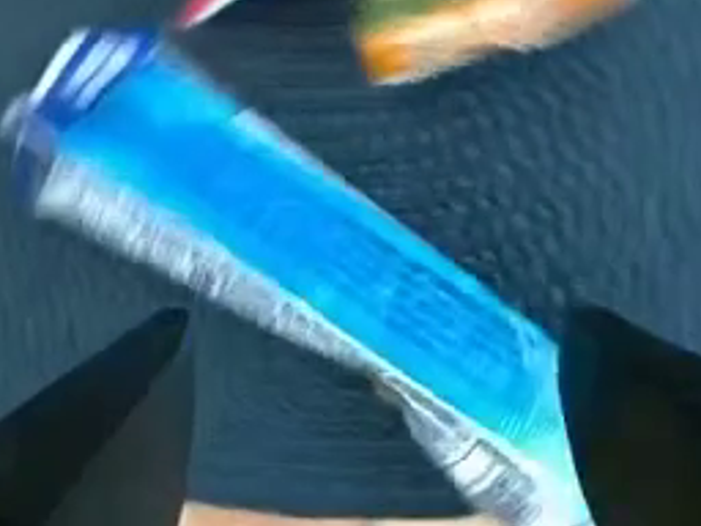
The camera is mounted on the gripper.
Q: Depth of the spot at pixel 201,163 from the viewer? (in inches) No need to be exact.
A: 6 inches, roughly.
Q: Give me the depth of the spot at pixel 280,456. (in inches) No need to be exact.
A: Its depth is about 7 inches.
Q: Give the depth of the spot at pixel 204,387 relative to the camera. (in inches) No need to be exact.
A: It's roughly 7 inches from the lens.
